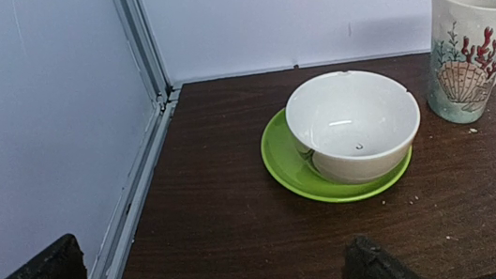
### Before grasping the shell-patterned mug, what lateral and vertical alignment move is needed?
Slide 24.3 centimetres to the right and 2.3 centimetres up.

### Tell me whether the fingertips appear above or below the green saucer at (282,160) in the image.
The fingertips appear below the green saucer at (282,160) in the image.

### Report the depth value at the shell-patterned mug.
Around 23.3 centimetres.

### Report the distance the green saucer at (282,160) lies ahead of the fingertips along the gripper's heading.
18.2 centimetres forward.

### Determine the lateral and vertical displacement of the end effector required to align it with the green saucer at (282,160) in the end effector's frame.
The in-plane displacement from the gripper axis to the green saucer at (282,160) amounts to 6.7 centimetres to the right and 9.4 centimetres down.

